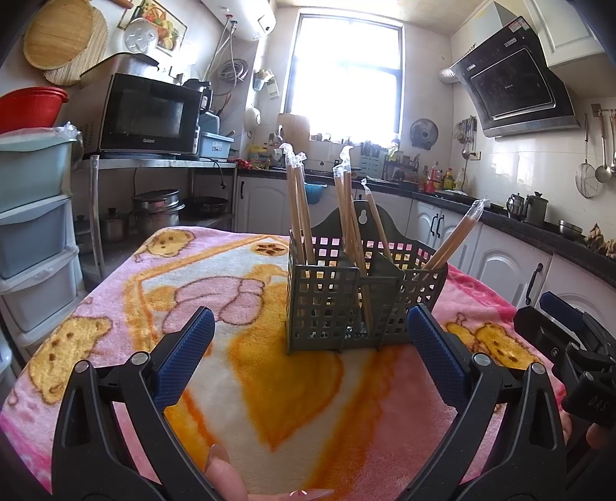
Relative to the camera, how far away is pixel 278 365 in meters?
0.220

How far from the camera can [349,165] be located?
0.237m

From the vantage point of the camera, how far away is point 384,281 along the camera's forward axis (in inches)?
8.93

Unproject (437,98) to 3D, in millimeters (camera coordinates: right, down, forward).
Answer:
(1268, -1433, 1732)

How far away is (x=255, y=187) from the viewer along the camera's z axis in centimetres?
158.8

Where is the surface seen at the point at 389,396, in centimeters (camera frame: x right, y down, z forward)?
(7.9, 14.5, 18.7)

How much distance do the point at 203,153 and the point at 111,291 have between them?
1.106 meters

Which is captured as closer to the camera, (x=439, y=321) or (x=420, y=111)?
(x=439, y=321)

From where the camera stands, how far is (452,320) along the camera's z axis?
0.320 meters

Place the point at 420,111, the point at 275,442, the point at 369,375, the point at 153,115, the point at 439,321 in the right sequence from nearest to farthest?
the point at 275,442, the point at 369,375, the point at 439,321, the point at 153,115, the point at 420,111

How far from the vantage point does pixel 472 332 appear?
0.288 m

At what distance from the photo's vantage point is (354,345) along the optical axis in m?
0.254

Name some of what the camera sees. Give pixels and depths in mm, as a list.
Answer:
- microwave [148, 115]: 565 mm
- grey-green perforated utensil holder [327, 304]: 230 mm

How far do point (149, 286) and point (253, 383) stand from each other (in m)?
0.244

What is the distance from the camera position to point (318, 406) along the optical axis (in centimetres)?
17.5

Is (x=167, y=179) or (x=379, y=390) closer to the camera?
(x=379, y=390)

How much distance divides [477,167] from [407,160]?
2.113 feet

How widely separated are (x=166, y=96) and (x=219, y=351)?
2.738 ft
